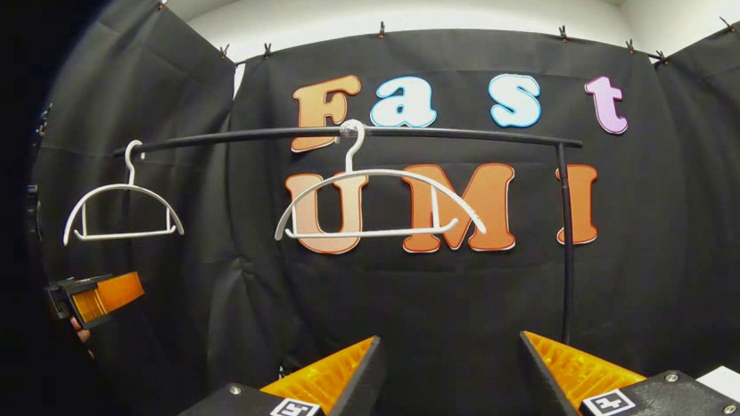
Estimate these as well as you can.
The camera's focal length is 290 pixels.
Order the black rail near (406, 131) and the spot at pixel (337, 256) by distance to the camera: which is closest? black rail near (406, 131)
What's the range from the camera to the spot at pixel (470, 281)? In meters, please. 0.862
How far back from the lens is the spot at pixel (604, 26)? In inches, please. 41.0
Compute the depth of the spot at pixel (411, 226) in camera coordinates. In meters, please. 0.932
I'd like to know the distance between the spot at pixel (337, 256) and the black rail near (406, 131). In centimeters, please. 65.4
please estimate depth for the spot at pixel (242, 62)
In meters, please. 1.137
